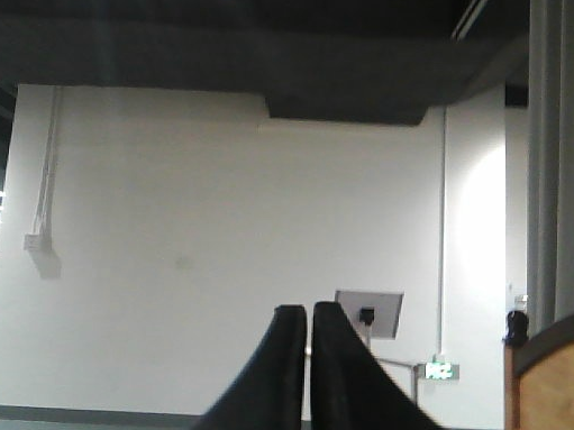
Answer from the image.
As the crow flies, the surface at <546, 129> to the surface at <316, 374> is 169.5 cm.
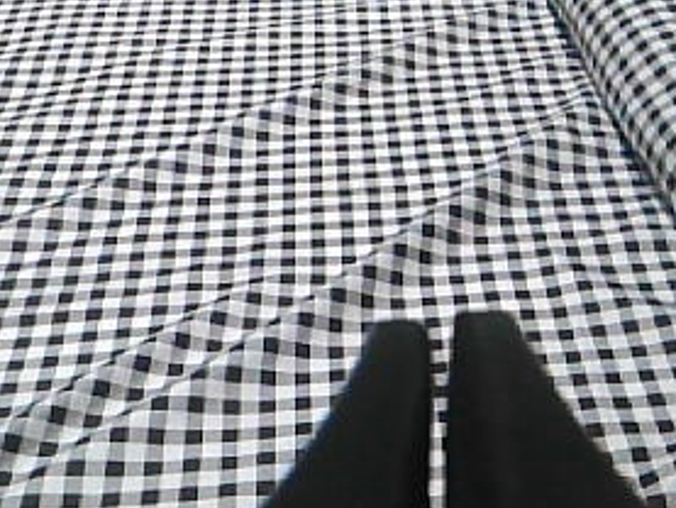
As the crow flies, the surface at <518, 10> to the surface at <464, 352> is 103.8 cm.
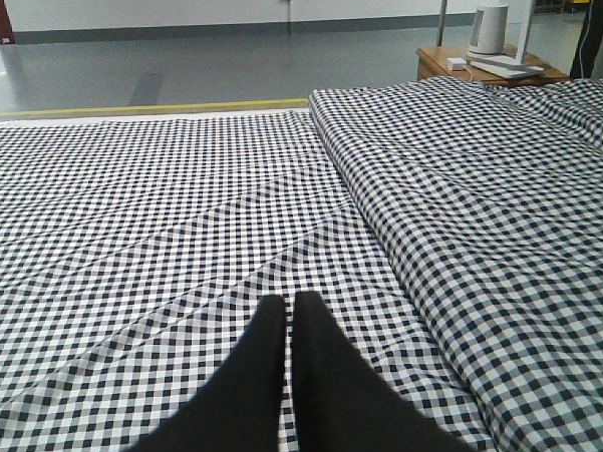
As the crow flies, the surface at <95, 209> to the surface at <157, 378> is 48.4 cm.
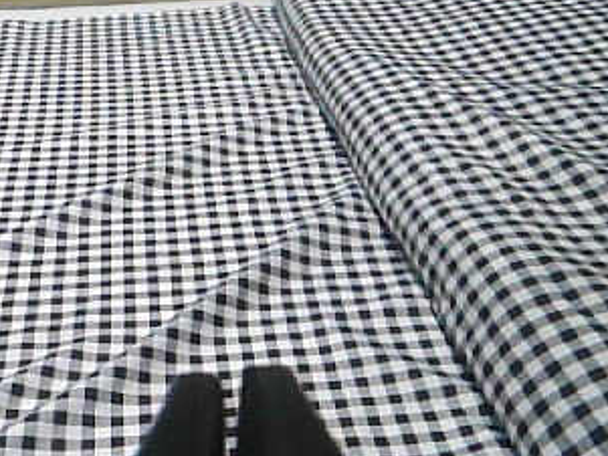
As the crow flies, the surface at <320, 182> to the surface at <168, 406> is 91.0 cm.
